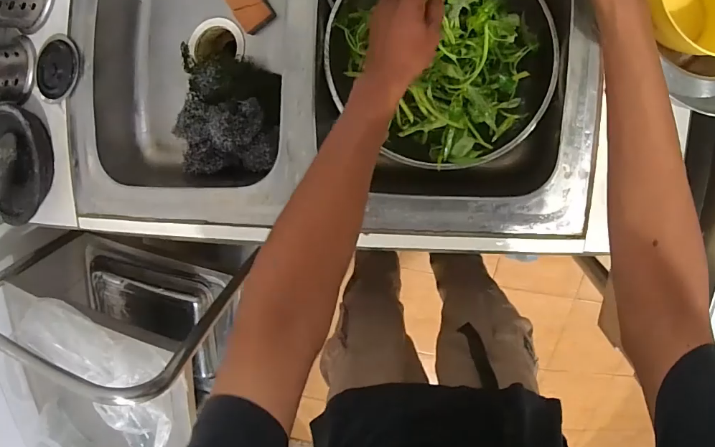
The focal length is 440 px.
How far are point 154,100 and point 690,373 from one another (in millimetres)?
785

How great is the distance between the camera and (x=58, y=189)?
1.994ft

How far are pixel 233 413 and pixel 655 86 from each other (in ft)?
1.106

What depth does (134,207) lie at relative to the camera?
61.3 centimetres

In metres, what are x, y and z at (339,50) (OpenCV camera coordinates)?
(-0.030, -0.229, 0.556)

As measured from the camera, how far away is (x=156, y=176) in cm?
65.8

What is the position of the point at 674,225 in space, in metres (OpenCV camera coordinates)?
(0.208, 0.002, 0.238)

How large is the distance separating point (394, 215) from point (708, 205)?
1.480 feet

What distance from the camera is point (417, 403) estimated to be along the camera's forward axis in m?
0.525

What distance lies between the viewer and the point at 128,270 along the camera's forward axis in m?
0.881

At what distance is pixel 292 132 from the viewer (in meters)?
0.553

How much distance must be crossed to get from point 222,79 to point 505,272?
0.996m

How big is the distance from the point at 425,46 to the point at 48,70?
575 millimetres

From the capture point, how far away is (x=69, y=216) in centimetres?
62.1

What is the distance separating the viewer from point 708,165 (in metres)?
0.474

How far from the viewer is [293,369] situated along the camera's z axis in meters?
0.280

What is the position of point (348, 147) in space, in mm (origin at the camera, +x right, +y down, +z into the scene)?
(-8, -62, 360)
